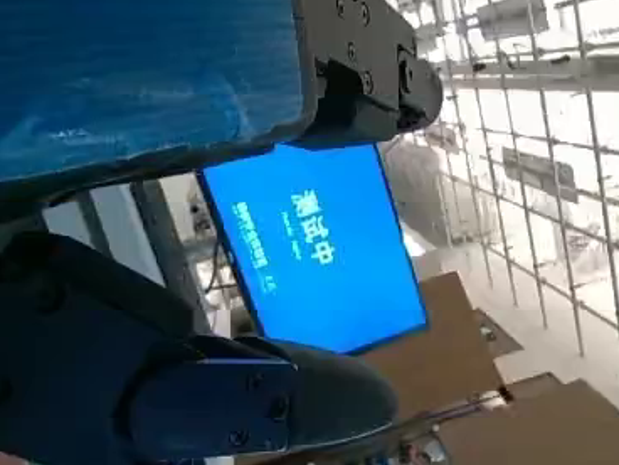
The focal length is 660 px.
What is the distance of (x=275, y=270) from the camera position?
127.3cm

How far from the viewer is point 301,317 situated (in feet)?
4.25

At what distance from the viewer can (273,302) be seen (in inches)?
50.38

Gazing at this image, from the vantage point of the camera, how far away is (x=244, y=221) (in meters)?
1.25

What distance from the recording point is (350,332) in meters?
1.32
